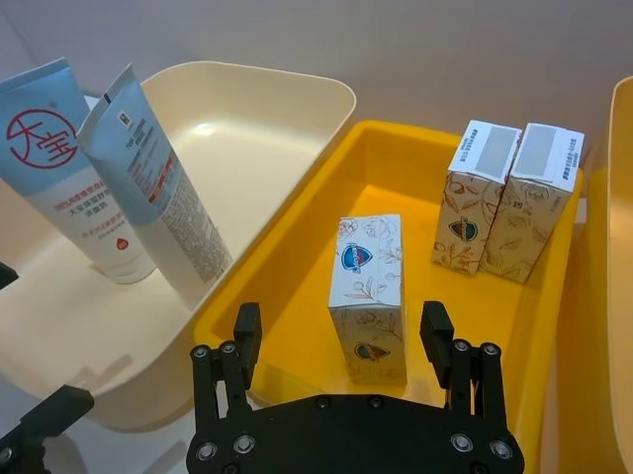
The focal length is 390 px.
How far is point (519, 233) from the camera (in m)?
0.26
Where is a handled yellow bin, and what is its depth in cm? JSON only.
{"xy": [596, 316], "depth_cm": 16.7}
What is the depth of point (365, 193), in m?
0.39
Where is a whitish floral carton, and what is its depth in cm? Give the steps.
Location: (366, 293)
Edges: (329, 301), (401, 299)
Size in pixels = sqrt((401 - 329)**2 + (301 - 299)**2) = 72 px
Real size ~ 3.5 cm
Distance from the camera = focal length * real size / size in pixels = 390 * 3.5 / 72 = 19.0 cm
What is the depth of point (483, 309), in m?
0.29
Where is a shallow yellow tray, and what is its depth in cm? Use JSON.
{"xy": [388, 167], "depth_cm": 36.1}
